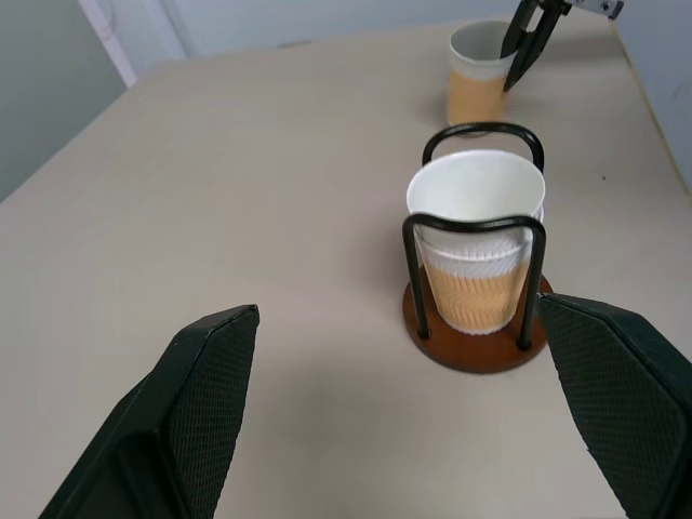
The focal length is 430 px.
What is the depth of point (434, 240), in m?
0.221
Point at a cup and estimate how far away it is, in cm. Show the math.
Location: (479, 70)
Opposite edges: (449, 71), (508, 73)
Size in pixels = √((508 - 449)² + (73 - 71)²) = 59 px
Actual size ≈ 5.1 cm
Depth = focal length · actual size / size in pixels = 430 · 5.1 / 59 = 37.2 cm
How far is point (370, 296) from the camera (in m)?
0.316
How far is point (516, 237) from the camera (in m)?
0.206
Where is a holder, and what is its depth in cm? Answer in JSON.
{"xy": [501, 350], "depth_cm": 26.5}
